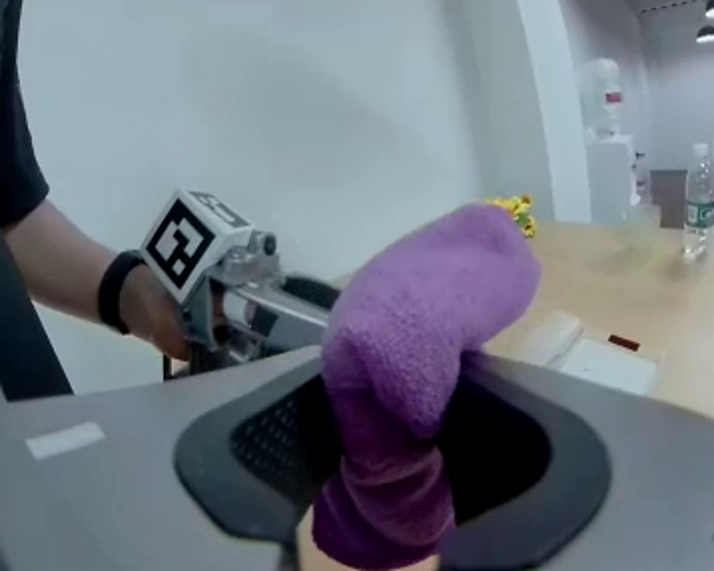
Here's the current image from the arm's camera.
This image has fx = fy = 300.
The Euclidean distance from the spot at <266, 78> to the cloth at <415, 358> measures 31.6 in.
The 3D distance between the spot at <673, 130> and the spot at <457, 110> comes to 201.8 in.
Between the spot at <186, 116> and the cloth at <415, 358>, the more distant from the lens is the spot at <186, 116>.
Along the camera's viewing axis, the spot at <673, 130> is 109.1 in out.
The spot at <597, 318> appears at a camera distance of 16.5 in.
